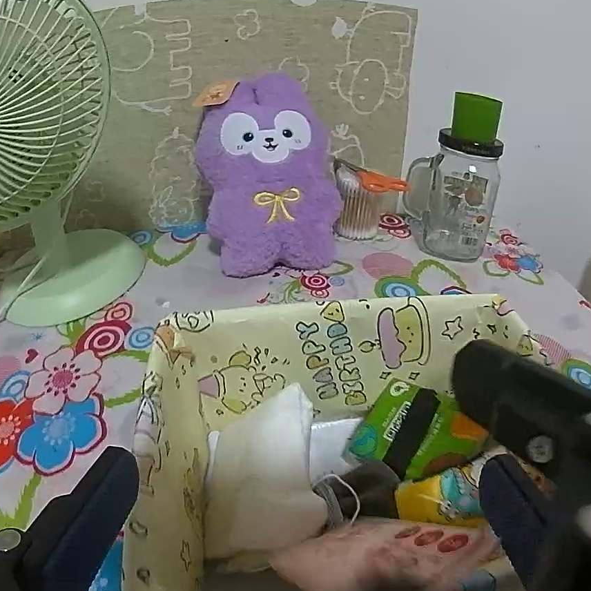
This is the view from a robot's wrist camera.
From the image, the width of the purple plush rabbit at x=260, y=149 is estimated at 4.6 inches.
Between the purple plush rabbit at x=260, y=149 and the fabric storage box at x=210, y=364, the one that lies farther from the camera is the purple plush rabbit.
